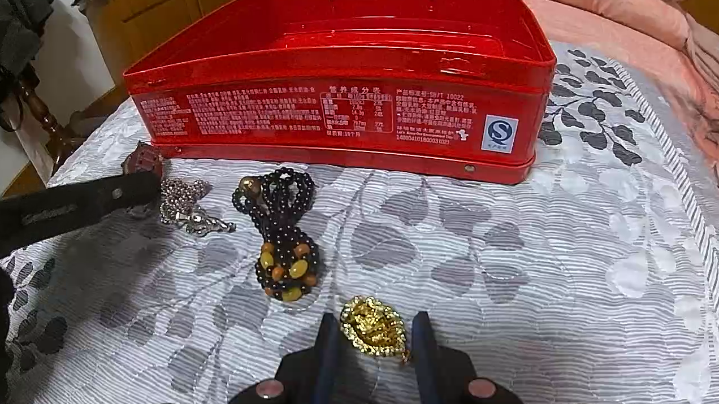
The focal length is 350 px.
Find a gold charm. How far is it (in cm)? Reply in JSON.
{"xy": [372, 325], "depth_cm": 12.3}
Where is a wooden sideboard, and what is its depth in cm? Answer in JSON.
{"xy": [152, 3], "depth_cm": 97.4}
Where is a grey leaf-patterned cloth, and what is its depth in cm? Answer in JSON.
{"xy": [601, 281], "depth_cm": 12.9}
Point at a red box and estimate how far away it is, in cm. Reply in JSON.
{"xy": [422, 72], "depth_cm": 13.1}
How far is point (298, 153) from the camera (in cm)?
18.2
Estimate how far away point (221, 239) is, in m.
0.16
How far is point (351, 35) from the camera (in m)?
0.31
